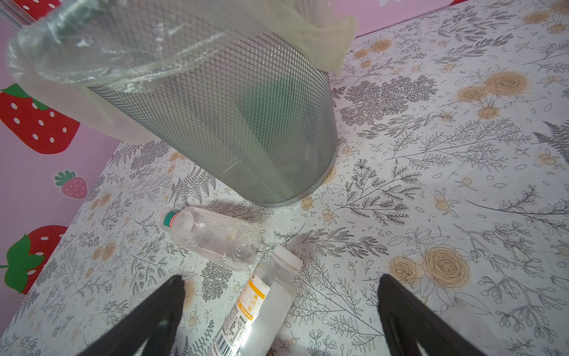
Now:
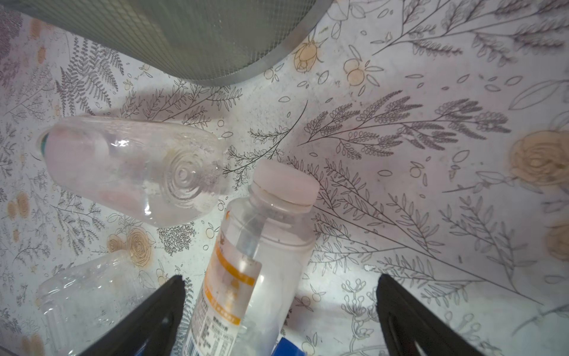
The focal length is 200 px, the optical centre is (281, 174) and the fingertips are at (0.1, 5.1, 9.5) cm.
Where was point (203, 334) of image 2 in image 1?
[231, 327]
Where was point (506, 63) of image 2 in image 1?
[385, 225]
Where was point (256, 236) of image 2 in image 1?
[270, 276]
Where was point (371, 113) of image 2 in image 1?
[332, 235]
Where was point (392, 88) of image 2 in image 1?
[342, 225]
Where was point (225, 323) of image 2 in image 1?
[245, 319]
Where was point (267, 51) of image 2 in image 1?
[290, 198]
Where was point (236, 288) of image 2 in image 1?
[256, 299]
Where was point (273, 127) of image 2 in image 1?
[286, 232]
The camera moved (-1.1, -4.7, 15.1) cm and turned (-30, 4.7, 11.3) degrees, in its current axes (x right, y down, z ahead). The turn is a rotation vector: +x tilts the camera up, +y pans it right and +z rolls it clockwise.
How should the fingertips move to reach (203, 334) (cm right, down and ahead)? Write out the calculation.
In image 1: (231, 327)
Lens distortion: small
With the camera's turn undone = (231, 327) rotated by (30, -4.7, -11.3) degrees = (241, 208)
Parallax in y = 208 - 334 = -126 px
Pixels from centre = 208 - 174 = 34 px
Depth = (focal length * move down - pixels from centre * move ahead) / parallax = (200 * (-4.7) - 34 * 15.1) / (-126) = (-940 - 513.4) / (-126) = -1453.4 / (-126) = 11.5 cm
Right of the camera: about -4.5 cm
Down from the camera: about 8.6 cm
Offset = (right, down, depth) - fingertips = (-4.5, 8.6, 11.5) - (0.1, 5.1, 9.5) = (-4.6, 3.5, 2.0) cm
Between the fingers? no
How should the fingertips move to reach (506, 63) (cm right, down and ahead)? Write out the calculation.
In image 1: (385, 225)
Lens distortion: small
With the camera's turn undone = (385, 225) rotated by (30, -4.7, -11.3) degrees = (365, 98)
Parallax in x = 365 - 506 = -141 px
Pixels from centre = 365 - 281 = 84 px
Depth = (focal length * move right - pixels from centre * move ahead) / parallax = (200 * (-1.1) - 84 * 15.1) / (-141) = (-220 - 1268.4) / (-141) = -1488.4 / (-141) = 10.6 cm
Right of the camera: about 12.0 cm
Down from the camera: about -5.5 cm
Offset = (right, down, depth) - fingertips = (12.0, -5.5, 10.6) - (0.1, 5.1, 9.5) = (11.9, -10.6, 1.1) cm
Between the fingers? no
